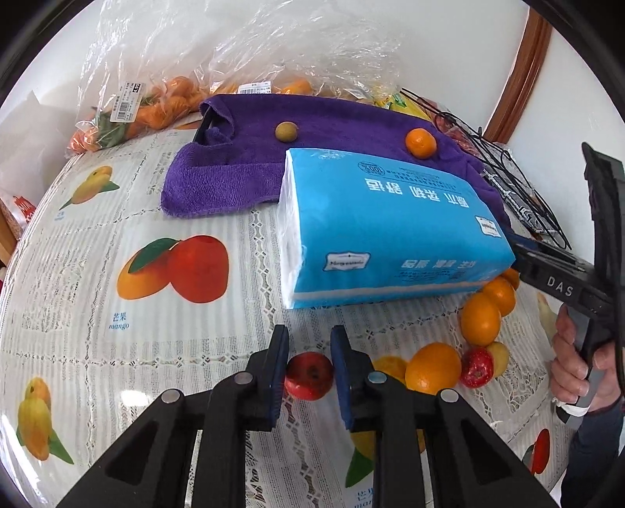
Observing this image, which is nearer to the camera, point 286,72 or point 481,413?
point 481,413

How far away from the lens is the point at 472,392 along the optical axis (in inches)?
4.72

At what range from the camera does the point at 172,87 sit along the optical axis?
239 millimetres

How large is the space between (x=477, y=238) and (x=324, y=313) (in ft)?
0.35

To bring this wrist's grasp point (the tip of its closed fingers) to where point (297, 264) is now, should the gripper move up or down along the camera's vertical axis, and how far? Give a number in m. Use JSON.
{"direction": "up", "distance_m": 0.038}

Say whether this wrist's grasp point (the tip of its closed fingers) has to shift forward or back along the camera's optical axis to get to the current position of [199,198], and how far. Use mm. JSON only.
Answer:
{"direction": "forward", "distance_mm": 24}

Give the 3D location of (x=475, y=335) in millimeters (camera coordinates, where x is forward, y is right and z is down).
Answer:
(129, 112, 43)

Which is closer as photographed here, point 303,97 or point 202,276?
point 202,276

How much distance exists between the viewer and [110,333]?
0.11 meters

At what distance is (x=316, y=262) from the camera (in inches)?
3.78

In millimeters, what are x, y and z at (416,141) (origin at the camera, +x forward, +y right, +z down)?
(261, 141, -172)

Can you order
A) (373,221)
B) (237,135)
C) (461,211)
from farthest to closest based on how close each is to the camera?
(237,135) > (461,211) > (373,221)

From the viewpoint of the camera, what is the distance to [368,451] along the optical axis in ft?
0.31

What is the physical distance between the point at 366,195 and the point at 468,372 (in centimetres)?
12.3

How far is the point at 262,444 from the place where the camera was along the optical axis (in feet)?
0.31

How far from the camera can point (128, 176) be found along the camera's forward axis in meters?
0.18

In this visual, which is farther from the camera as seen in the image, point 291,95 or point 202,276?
point 291,95

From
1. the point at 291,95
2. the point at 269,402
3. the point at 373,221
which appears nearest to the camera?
the point at 269,402

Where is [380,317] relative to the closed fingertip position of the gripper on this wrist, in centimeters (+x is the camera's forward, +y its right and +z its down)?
(1.5, 4.5, -0.6)

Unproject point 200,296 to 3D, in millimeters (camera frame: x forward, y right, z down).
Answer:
(133, -65, 15)

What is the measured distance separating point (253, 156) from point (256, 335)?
0.17 metres

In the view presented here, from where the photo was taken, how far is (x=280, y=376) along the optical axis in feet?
0.28

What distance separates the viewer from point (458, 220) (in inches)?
4.74

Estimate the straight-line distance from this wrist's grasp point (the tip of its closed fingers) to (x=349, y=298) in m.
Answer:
0.03

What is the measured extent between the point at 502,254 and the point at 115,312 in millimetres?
256

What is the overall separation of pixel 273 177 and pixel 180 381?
14.0cm

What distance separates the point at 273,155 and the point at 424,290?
18.5cm
